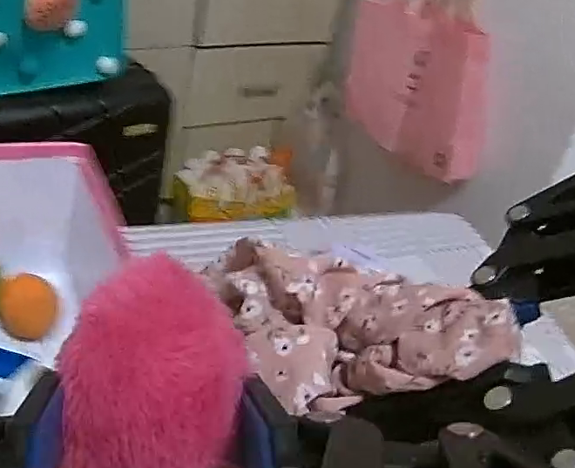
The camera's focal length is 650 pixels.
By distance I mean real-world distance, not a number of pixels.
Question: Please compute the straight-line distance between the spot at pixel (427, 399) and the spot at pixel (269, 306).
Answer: roughly 50 mm

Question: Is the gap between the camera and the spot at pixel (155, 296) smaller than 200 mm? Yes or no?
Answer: yes

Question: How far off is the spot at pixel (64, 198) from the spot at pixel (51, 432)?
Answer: 298 mm

